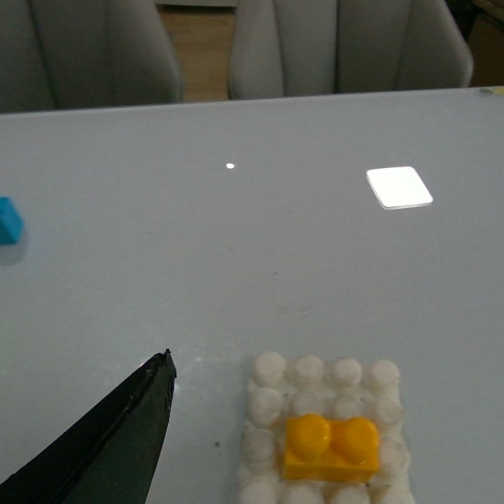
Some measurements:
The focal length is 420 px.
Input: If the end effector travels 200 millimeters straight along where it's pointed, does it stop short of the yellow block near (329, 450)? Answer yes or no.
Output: no
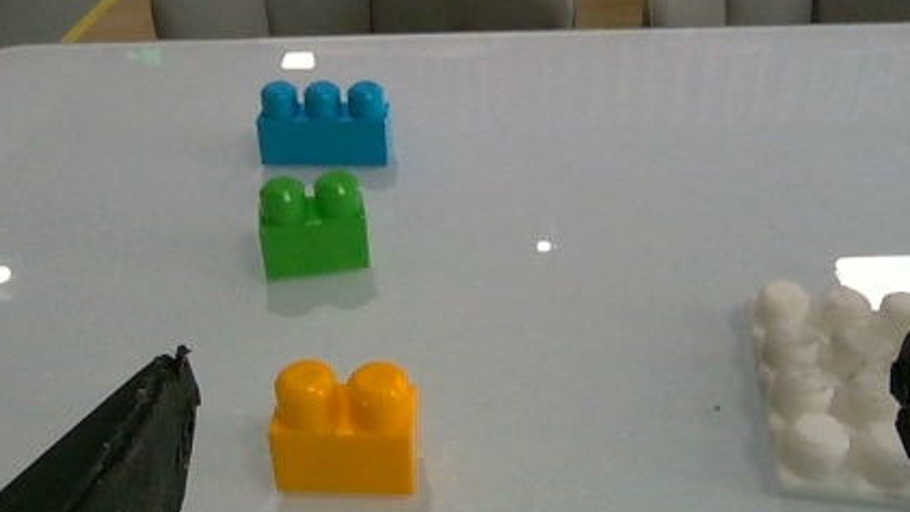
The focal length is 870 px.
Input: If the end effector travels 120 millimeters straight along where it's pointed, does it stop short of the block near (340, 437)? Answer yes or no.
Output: yes
